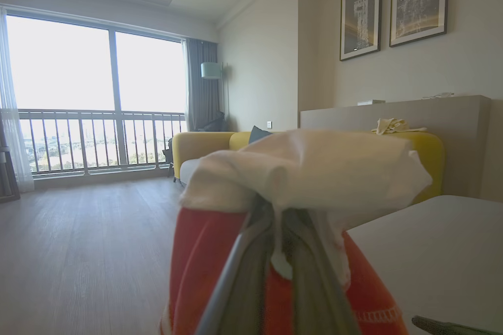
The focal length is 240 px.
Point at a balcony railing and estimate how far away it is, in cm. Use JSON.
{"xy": [77, 140], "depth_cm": 286.6}
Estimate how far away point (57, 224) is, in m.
1.712
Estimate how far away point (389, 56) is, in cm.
192.8
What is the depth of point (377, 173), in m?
0.083
